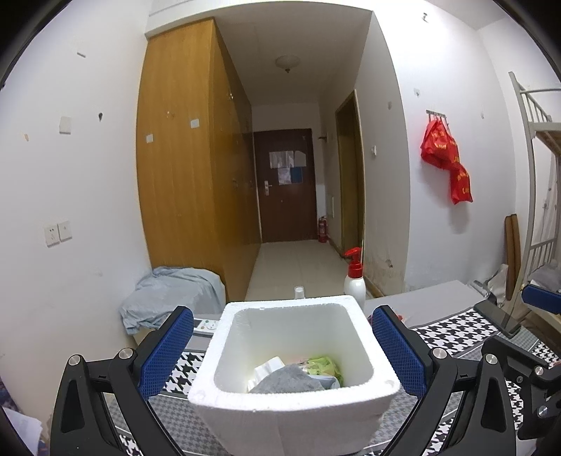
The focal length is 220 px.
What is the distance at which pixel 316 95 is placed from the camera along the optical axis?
2938 mm

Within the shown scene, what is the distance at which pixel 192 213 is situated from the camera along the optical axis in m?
1.320

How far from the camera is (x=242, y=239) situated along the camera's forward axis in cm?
218.7

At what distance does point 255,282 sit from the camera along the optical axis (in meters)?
2.436

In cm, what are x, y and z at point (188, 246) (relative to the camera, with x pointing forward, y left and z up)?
(138.1, 63.7, -1.2)

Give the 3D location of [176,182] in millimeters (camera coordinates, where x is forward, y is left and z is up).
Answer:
(1259, 696, 408)

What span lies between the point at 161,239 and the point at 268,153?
9.129 feet

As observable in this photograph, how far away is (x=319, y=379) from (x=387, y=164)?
1624 mm

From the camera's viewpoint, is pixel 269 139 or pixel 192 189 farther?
pixel 269 139

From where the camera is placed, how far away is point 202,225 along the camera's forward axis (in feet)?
4.401

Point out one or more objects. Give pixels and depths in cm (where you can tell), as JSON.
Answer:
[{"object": "grey cloth", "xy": [286, 380], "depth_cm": 23.5}, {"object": "green packet", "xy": [321, 365], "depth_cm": 28.2}, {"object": "phone", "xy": [497, 317]}, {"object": "white foam box", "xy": [294, 396], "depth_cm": 13.9}]

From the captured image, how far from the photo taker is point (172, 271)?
1.365 m

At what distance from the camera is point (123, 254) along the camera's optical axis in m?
1.088

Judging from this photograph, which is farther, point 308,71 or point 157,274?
point 308,71

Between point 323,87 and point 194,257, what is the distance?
9.830 ft

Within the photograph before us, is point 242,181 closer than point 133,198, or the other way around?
point 133,198

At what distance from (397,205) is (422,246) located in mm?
350

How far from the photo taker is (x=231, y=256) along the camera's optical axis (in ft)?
5.603
